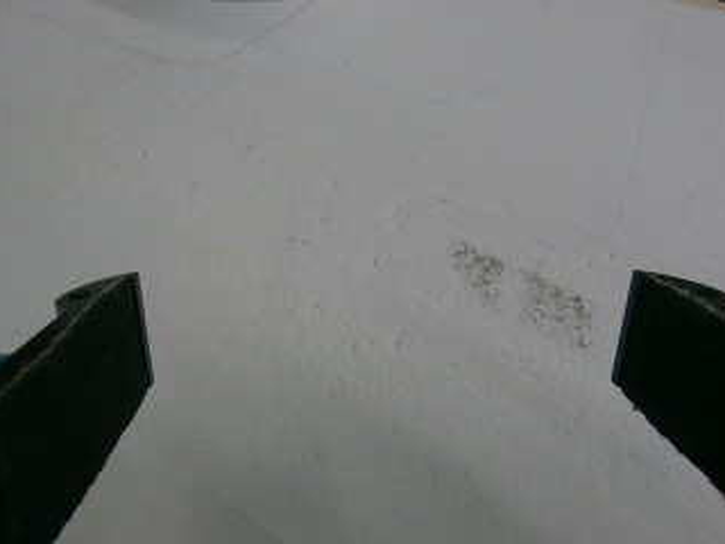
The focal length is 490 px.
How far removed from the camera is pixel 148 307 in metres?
0.154

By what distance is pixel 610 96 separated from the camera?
0.829 feet

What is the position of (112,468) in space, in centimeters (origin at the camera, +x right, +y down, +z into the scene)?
(-6.5, 5.1, 12.2)

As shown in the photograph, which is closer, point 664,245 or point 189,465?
point 189,465

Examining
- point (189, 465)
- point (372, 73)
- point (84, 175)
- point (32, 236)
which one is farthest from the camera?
point (372, 73)

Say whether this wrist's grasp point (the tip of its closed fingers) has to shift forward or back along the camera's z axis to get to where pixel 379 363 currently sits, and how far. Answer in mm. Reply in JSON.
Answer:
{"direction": "forward", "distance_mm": 36}

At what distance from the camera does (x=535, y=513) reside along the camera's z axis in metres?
0.125

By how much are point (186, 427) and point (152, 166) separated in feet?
0.374

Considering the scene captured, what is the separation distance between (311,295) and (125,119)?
13.0 cm

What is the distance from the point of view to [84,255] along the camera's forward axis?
165 millimetres

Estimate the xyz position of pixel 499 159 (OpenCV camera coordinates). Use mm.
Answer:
(58, -48, 214)

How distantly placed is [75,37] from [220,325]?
0.214 m

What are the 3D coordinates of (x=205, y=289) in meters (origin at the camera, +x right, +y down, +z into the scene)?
(-0.052, 0.006, 0.160)

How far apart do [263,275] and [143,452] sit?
0.216 feet

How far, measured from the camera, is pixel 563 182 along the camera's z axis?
207 mm

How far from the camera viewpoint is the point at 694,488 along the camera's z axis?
133 mm

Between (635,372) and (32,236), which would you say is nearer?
(635,372)

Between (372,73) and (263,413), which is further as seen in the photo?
(372,73)

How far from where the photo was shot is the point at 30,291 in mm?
154

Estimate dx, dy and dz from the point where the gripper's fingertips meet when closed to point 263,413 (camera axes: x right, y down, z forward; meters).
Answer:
(-0.028, 0.033, 0.023)

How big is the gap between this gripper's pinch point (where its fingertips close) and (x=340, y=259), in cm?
6.1

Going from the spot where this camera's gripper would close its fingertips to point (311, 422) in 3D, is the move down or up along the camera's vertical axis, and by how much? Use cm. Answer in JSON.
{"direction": "down", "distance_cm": 3.5}

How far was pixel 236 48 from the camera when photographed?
0.261 meters

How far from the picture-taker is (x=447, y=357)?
0.152 metres

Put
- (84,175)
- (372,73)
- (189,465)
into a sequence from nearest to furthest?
(189,465) < (84,175) < (372,73)

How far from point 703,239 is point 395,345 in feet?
0.421

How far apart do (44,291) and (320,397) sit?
0.098m
